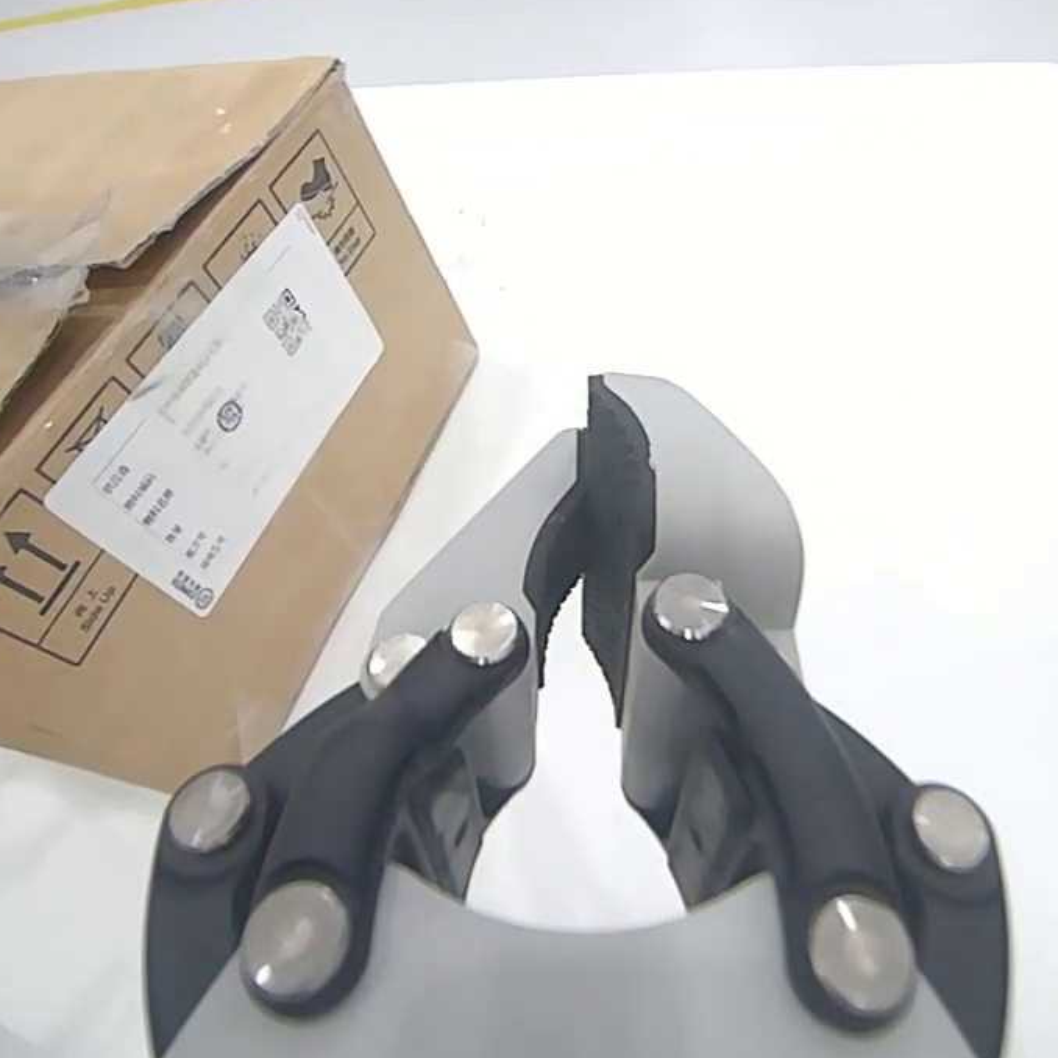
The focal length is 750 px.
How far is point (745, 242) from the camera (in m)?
0.400
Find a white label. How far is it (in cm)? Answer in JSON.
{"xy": [177, 489], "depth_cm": 23.8}
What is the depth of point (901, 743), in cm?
25.0
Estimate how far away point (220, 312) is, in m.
0.243
